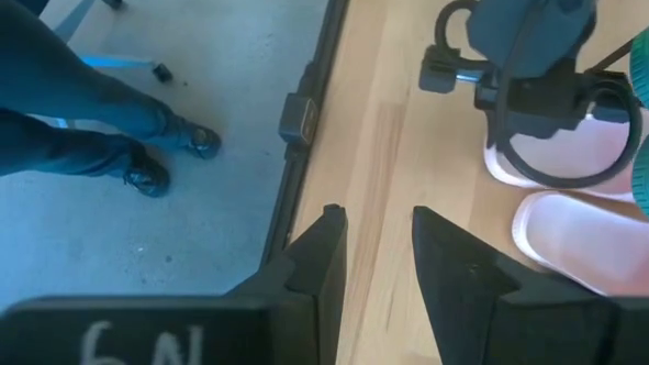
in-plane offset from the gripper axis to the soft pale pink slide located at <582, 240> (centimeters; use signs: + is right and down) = [+23.8, +14.8]
